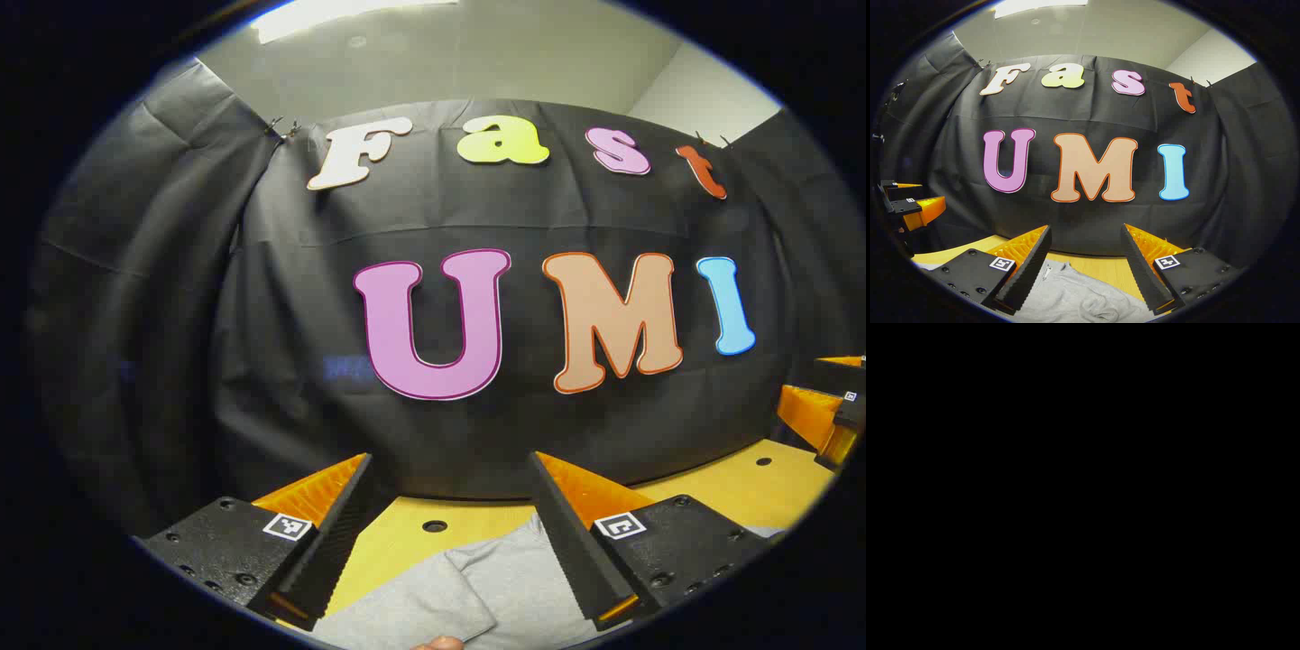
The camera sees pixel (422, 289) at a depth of 60.3 cm.
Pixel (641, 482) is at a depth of 45.2 cm.
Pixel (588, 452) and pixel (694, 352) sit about 35.9 cm from each other.
